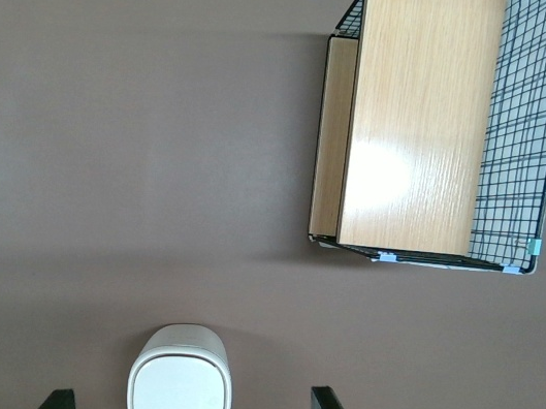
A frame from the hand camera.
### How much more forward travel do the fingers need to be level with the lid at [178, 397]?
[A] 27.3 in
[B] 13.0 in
B

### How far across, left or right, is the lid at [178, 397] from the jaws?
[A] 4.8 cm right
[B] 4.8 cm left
B

